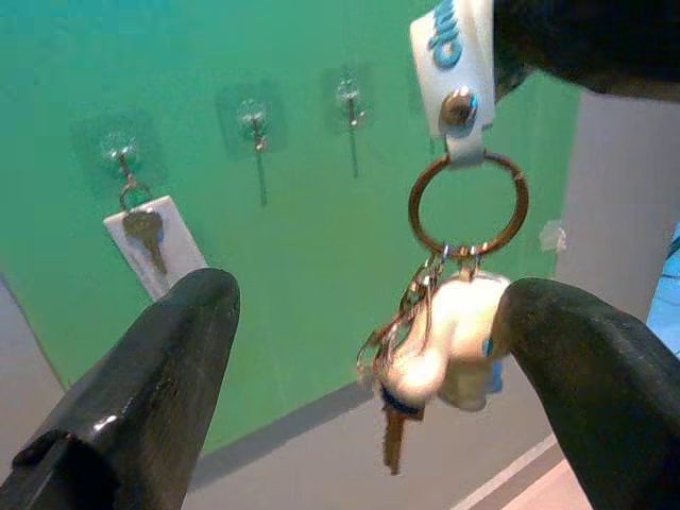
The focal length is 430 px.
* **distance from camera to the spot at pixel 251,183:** 351mm
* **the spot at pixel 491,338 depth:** 102mm
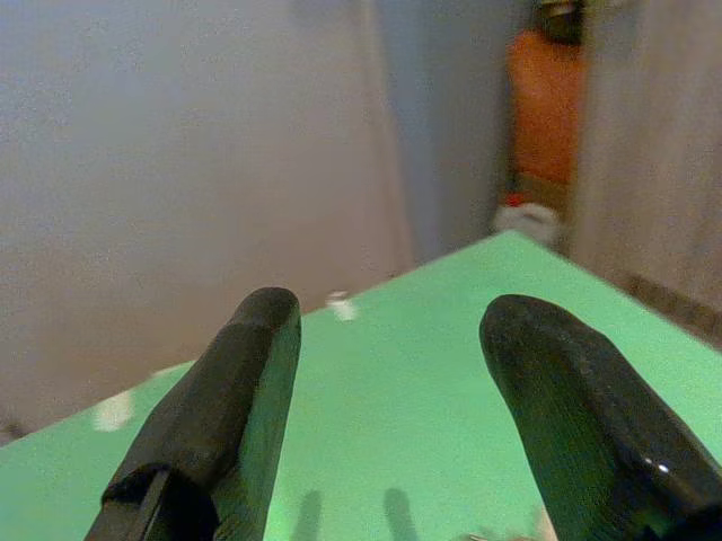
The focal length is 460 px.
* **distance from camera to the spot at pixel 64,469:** 384mm
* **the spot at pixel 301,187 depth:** 922mm
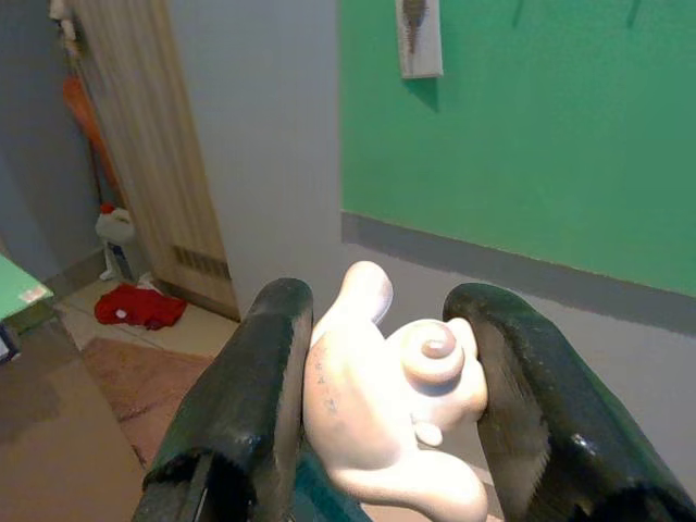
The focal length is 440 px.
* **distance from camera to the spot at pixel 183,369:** 1060mm
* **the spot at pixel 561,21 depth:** 390mm
